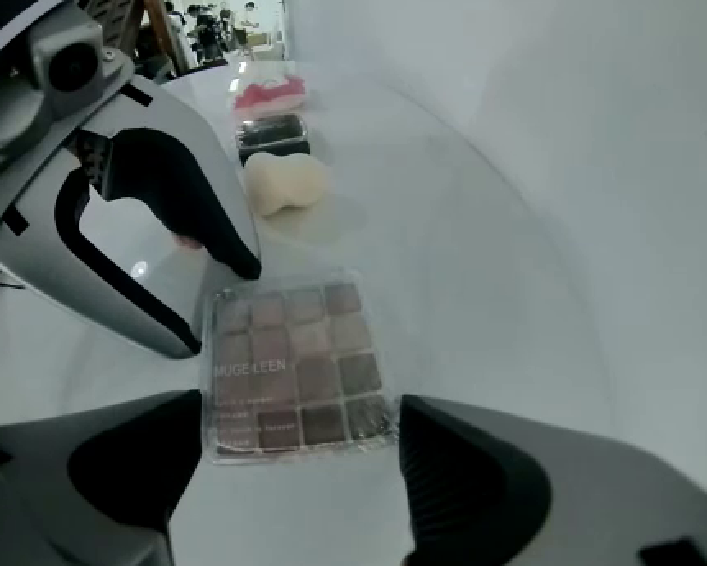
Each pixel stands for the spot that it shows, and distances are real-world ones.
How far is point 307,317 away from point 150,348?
0.077 m

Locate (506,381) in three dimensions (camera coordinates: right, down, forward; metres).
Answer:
(0.080, 0.050, 0.117)

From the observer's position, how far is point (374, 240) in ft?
0.508

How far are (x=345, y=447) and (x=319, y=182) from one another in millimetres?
149

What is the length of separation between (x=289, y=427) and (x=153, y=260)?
0.465ft

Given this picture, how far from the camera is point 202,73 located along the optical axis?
0.400 meters

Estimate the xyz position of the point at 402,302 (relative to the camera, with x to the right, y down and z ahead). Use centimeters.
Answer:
(2.7, 1.1, 13.5)

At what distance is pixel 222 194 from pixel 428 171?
166mm

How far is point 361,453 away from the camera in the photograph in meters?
0.097

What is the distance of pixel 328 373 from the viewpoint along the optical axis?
0.370 feet

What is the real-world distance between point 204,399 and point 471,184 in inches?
9.45

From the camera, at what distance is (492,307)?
0.450ft

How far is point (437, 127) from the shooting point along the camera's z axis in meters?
0.242

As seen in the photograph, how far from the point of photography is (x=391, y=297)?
5.34 inches

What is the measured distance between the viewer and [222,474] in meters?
0.084

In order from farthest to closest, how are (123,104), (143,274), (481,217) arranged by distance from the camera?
(481,217)
(143,274)
(123,104)

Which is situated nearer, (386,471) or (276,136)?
(386,471)

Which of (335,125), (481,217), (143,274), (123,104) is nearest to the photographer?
(123,104)

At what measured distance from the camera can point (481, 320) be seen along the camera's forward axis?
0.133m

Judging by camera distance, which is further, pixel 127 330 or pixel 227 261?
pixel 227 261

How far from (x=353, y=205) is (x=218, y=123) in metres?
0.223

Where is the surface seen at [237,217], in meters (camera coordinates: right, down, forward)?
(-0.056, -0.032, 0.108)

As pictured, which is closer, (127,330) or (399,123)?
(127,330)
